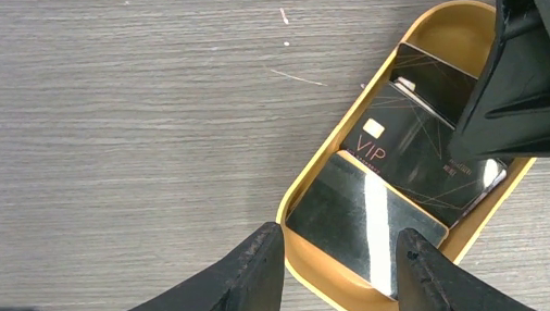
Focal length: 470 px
The extra depth of the spot at (x=34, y=302) over the spot at (x=489, y=142) is 100 millimeters.
The spot at (x=98, y=215) lies at roughly 319 millimeters from the camera.
The straight-line distance between the spot at (x=147, y=298) and the spot at (x=98, y=215) is 62 millimeters.
Between the spot at (x=179, y=305) and the spot at (x=226, y=248), the more distant from the lens is the spot at (x=226, y=248).
The camera's distance to the spot at (x=530, y=145) comes out to 205 millimeters.
The distance of the spot at (x=179, y=305) from the spot at (x=226, y=248) is about 228 millimeters.
The camera's distance to the spot at (x=147, y=298) comes out to 314 millimeters.
